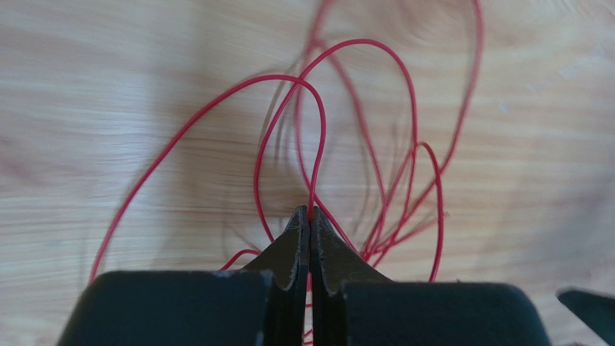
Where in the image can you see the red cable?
(322, 141)

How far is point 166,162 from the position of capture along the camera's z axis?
0.124 meters

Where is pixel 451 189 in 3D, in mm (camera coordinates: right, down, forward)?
(83, 8, 184)

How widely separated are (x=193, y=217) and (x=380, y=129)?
9.5 centimetres

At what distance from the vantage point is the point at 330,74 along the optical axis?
132 millimetres

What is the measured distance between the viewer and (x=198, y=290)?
0.105ft

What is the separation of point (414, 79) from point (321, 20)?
2.07 inches

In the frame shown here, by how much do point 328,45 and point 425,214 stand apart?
4.44 inches

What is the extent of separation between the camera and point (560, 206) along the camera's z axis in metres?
0.228

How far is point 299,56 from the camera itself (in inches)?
4.92

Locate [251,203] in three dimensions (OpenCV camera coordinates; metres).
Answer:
(-0.028, 0.013, 0.144)

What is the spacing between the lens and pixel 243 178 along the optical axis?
0.452ft

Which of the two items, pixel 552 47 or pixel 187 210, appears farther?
pixel 552 47

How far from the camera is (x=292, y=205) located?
0.152 metres

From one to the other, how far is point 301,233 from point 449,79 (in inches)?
4.28

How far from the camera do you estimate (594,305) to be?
0.210 metres

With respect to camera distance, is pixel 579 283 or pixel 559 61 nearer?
pixel 559 61

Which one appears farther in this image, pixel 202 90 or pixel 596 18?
pixel 596 18
